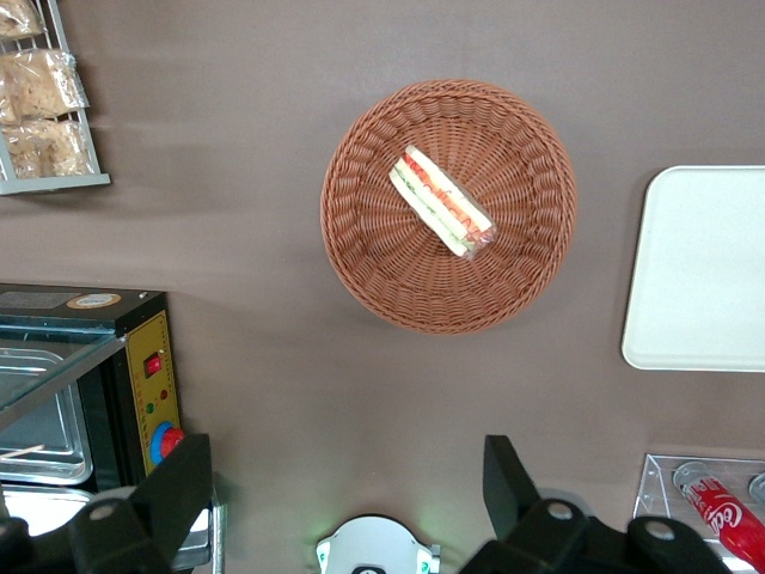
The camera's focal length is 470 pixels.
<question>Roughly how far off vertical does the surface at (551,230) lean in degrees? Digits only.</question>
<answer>28</answer>
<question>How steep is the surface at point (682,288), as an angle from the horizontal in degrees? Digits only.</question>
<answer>0</answer>
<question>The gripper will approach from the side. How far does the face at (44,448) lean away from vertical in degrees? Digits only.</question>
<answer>88</answer>
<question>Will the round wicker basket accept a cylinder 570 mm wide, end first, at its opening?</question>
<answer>No.</answer>
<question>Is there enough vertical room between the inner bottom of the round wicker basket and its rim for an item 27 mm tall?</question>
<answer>Yes.</answer>
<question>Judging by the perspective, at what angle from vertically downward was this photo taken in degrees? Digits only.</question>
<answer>17</answer>
